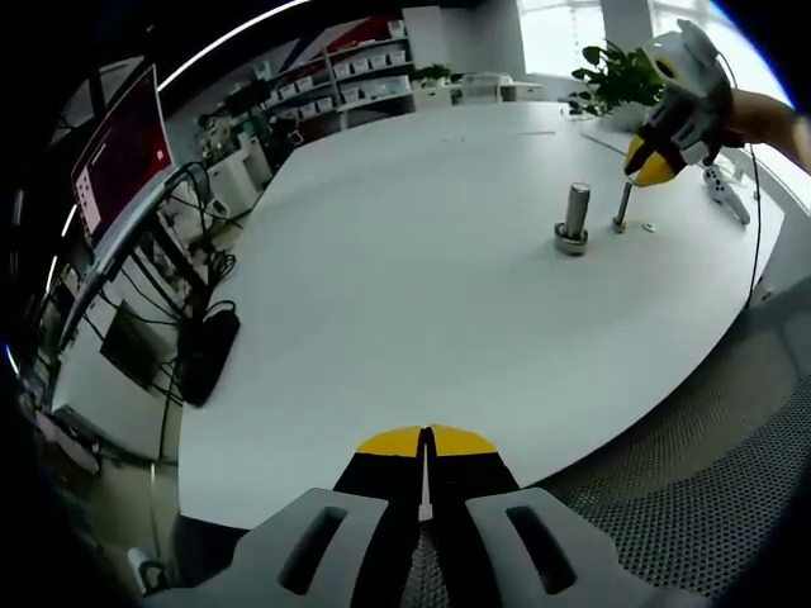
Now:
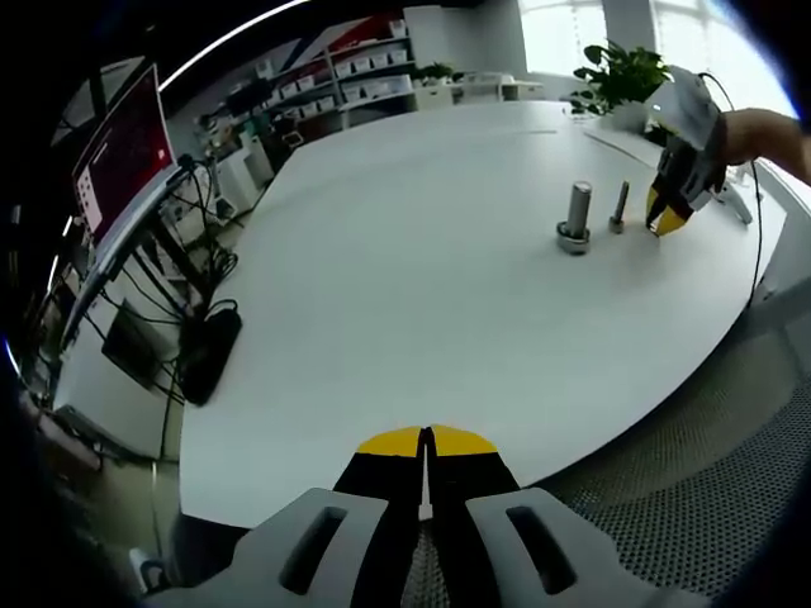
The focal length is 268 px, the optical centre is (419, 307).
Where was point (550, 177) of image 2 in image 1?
[549, 179]
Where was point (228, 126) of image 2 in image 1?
[227, 126]
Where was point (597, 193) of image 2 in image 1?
[595, 194]
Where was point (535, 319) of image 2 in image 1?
[534, 320]
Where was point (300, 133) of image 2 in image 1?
[300, 133]
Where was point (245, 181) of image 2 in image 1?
[243, 182]
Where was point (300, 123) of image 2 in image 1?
[301, 123]
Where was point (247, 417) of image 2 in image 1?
[247, 418]
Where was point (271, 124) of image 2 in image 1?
[269, 125]
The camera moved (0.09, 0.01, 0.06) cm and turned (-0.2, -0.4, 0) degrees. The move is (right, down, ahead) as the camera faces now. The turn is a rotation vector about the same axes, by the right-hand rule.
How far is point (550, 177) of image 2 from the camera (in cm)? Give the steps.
In image 1: (549, 179)
Lens distortion: too large to triangulate
Estimated depth ≈ 33.0 cm
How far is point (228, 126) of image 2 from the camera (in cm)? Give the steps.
In image 1: (227, 126)
Lens distortion: too large to triangulate
Estimated depth ≈ 264.0 cm
